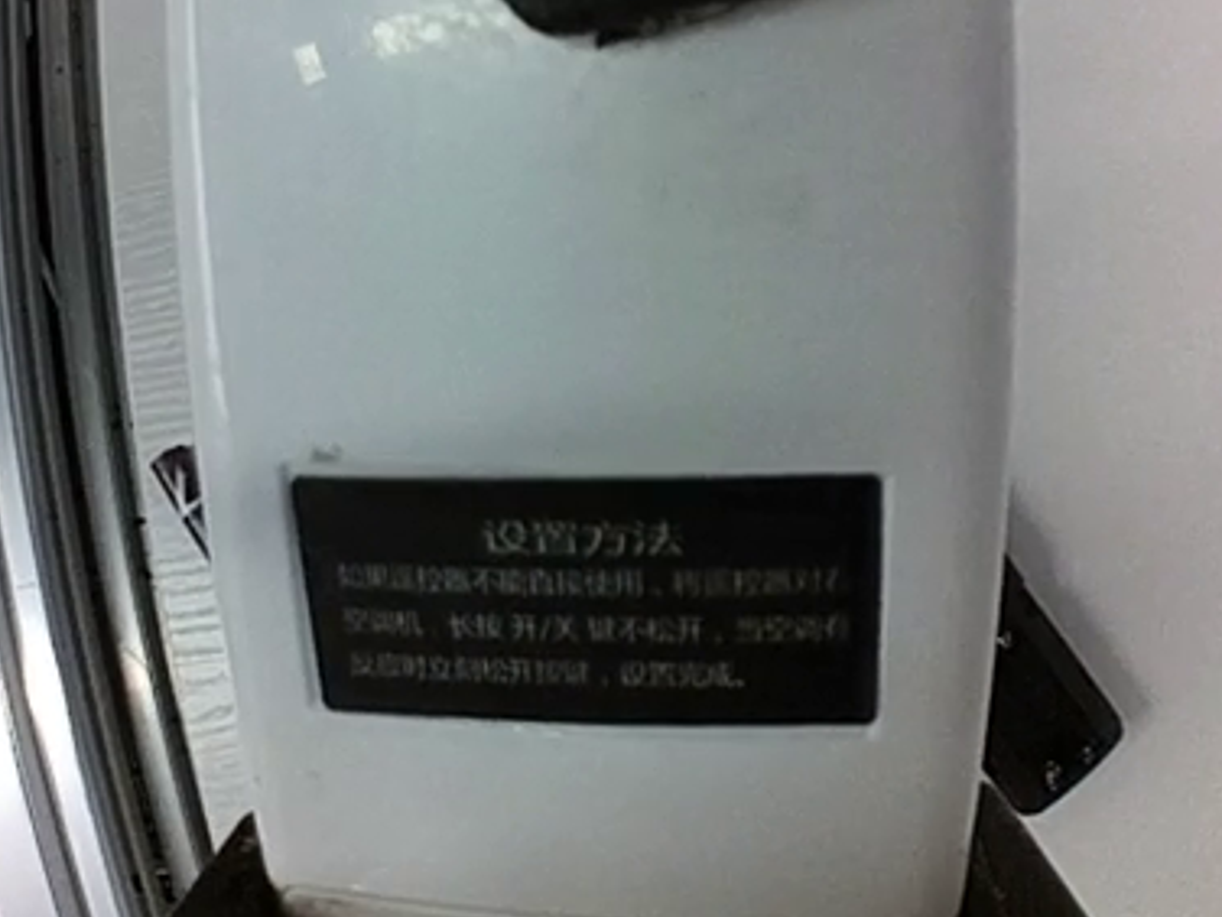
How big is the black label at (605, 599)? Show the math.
Physical size ≈ 3.5 cm
Endpoints: (310, 599), (879, 599)
Size in pixels = 879 − 310 = 569 px
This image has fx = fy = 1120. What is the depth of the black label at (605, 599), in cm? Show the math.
Distance = focal length × physical size ÷ size in pixels = 1120 × 3.5 ÷ 569 = 6.9 cm
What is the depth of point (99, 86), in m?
0.292
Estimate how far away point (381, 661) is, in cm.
6.7
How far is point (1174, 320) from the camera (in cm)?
29.3
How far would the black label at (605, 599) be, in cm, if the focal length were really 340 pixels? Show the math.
Distance = focal length × physical size ÷ size in pixels = 340 × 3.5 ÷ 569 = 2.1 cm
